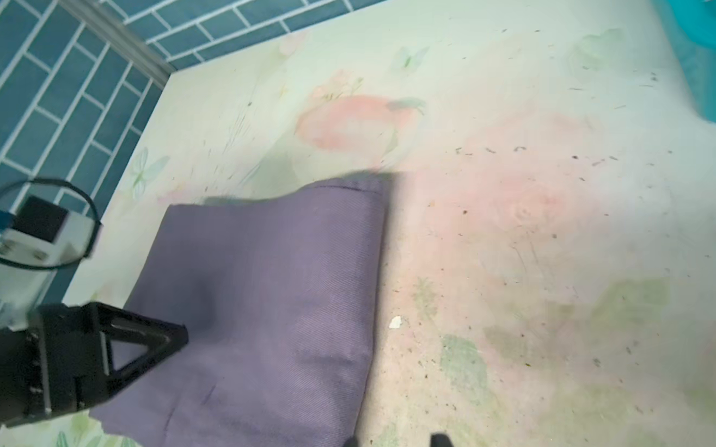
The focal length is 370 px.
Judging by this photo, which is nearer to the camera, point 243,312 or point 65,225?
point 65,225

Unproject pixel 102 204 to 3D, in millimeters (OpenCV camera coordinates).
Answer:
(-445, -29, 679)

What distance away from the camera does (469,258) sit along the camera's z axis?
0.957 ft

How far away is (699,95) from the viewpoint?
0.23 m

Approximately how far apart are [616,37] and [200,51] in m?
0.66

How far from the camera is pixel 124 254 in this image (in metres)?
0.55

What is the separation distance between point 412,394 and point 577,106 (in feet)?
0.85

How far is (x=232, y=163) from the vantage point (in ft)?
1.69

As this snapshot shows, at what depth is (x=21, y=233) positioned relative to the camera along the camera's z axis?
0.840ft

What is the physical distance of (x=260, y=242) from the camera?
38.1 cm

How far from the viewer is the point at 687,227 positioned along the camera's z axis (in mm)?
226

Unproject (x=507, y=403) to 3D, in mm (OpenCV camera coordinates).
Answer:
(101, 114, 236)

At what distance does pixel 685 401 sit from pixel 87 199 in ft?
2.60

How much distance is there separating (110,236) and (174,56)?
346 millimetres

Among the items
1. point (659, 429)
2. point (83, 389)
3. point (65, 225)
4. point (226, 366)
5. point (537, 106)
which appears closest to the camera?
point (659, 429)

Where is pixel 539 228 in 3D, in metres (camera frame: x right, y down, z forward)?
(0.141, 0.004, 0.274)

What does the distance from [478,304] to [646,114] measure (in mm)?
188

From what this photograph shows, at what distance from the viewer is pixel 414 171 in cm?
35.5

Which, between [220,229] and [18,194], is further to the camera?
[18,194]

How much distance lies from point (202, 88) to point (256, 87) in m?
0.14

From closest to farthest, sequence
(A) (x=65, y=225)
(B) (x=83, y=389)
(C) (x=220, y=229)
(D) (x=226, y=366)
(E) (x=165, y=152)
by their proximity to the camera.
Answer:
(B) (x=83, y=389)
(A) (x=65, y=225)
(D) (x=226, y=366)
(C) (x=220, y=229)
(E) (x=165, y=152)

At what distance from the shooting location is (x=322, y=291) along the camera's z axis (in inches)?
12.55
